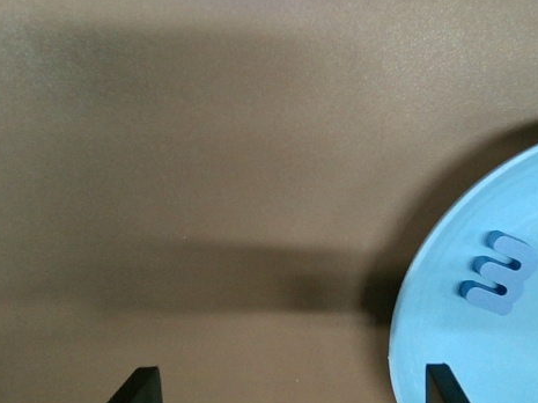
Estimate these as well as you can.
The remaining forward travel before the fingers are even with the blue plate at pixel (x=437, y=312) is 0.052 metres.
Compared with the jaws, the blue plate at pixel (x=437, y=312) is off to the right.
